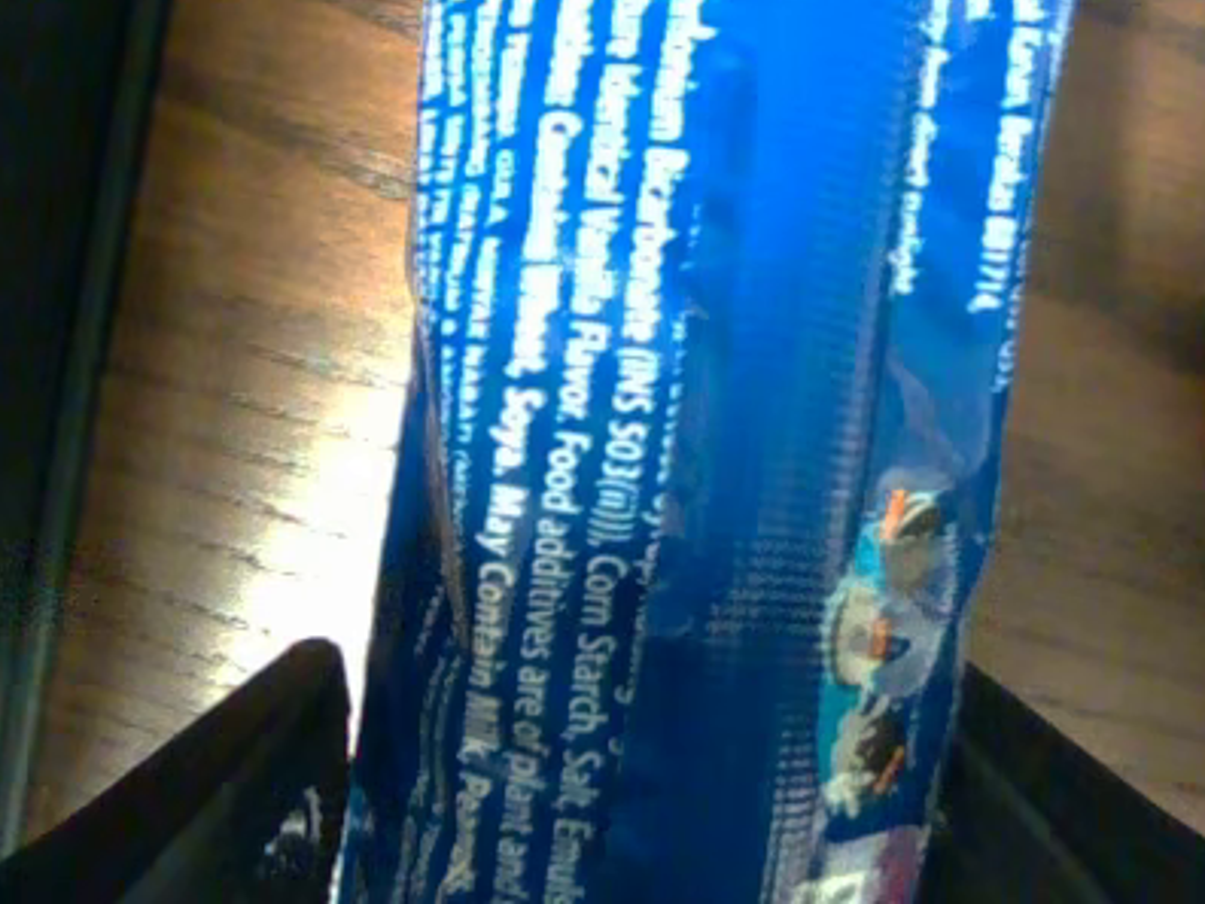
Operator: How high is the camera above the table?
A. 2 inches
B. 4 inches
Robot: B
